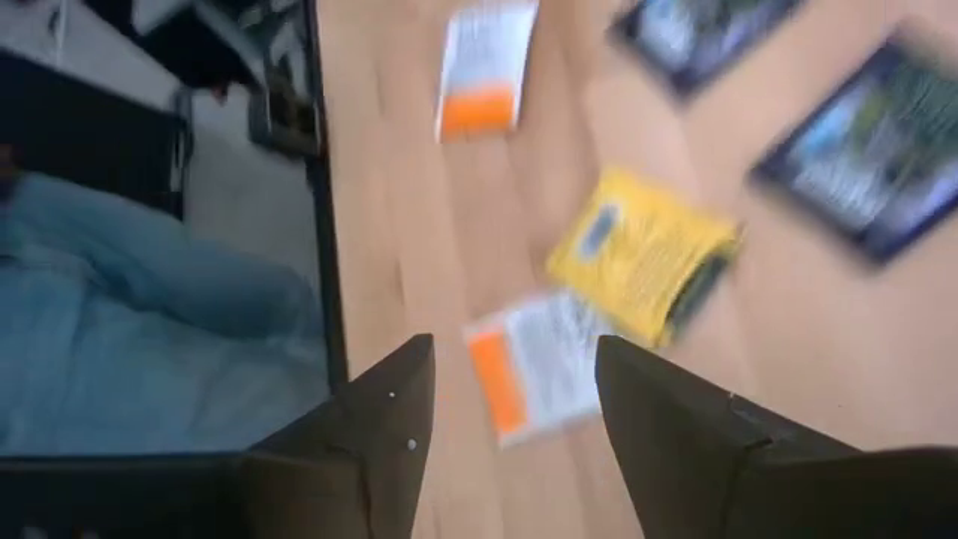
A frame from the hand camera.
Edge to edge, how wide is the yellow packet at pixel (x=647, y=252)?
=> 7.1 cm
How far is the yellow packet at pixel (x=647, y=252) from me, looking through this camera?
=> 23.2 cm
